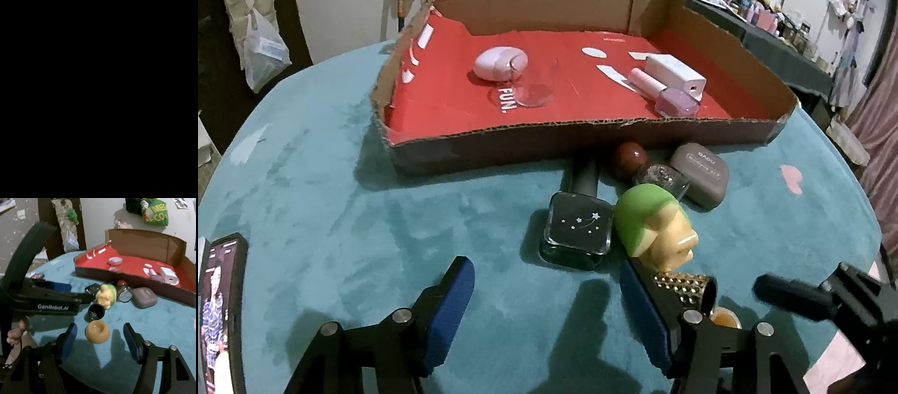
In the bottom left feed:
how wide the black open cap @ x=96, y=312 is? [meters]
Around 0.026m, I'd say.
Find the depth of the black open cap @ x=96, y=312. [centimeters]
The depth is 15.0cm.
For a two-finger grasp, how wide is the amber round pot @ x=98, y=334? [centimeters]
About 3.6cm, judging by the image.
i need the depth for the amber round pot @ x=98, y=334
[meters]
It's about 0.125m away.
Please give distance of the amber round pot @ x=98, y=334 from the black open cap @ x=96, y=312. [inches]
They're about 1.5in apart.
